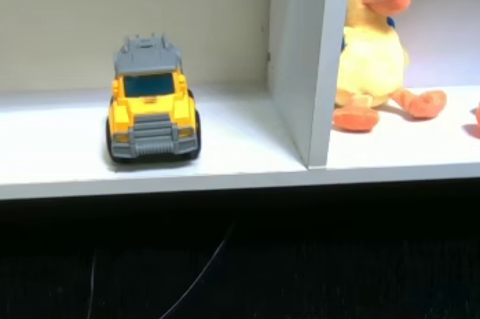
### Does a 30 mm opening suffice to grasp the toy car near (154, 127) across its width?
No

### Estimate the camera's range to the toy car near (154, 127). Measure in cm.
Its depth is about 27.5 cm.

